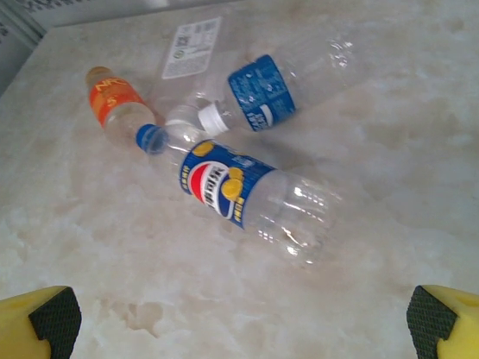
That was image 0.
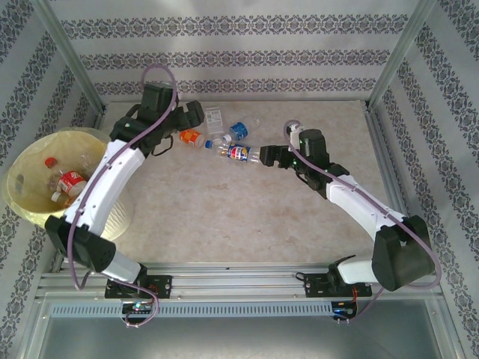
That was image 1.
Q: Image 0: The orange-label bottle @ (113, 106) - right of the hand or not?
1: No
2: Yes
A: 1
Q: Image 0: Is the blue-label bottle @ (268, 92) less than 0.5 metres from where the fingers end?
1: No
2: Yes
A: 2
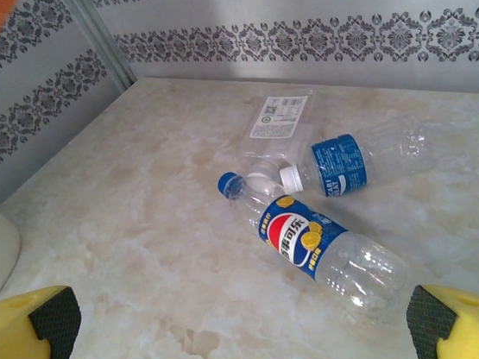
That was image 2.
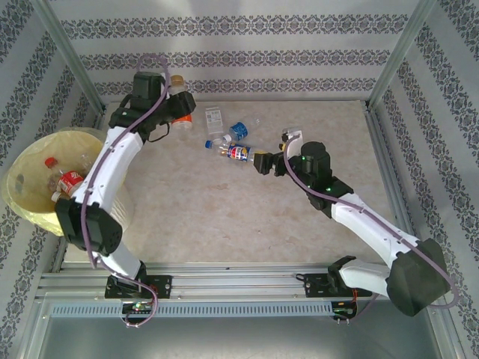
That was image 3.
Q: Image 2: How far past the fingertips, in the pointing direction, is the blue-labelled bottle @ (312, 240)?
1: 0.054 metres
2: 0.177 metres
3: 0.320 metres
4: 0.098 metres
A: 2
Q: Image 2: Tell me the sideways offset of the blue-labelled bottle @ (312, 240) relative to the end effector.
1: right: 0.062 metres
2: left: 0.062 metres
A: 1
